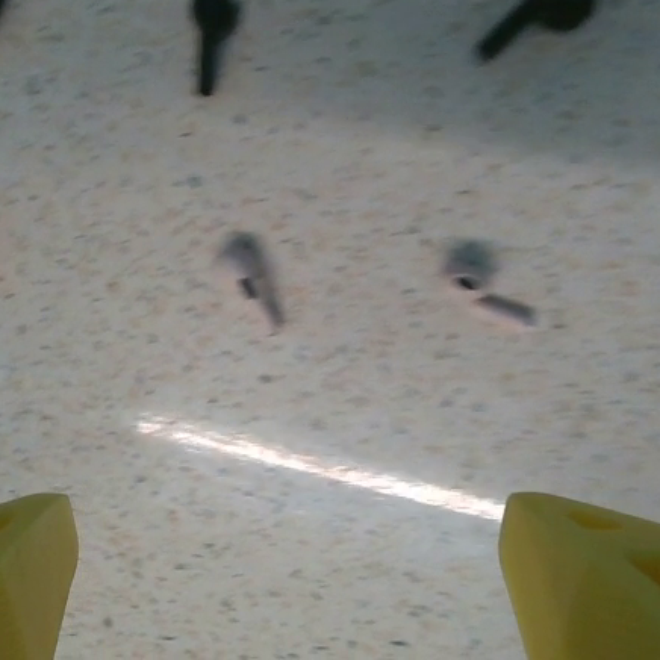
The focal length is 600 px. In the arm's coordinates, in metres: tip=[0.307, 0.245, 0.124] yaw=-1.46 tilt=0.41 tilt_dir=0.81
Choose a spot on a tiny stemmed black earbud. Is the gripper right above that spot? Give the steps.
Tiny stemmed black earbud: at (212, 8)
Spot straight below the gripper: (374, 356)
Error right in the picture ≈ -0.051 m
Error up in the picture ≈ 0.112 m
Picture right, in the arm's axes = (cos(yaw), sin(yaw)) = (cos(-1.46), sin(-1.46)) = (0.111, -0.994)
Picture up, in the arm's axes = (-sin(yaw), cos(yaw)) = (0.994, 0.111)
Move = error right × picture right + error up × picture up = -0.051 × (0.111, -0.994) + 0.112 × (0.994, 0.111) = (0.106, 0.063) m
Target = tip + move = (0.307, 0.245) + (0.106, 0.063) = (0.413, 0.308) m
Distance to move = √(0.106² + 0.063²) = 0.123 m
Lined up (within 0.02 m)? 0.123 ≥ 0.02, so no
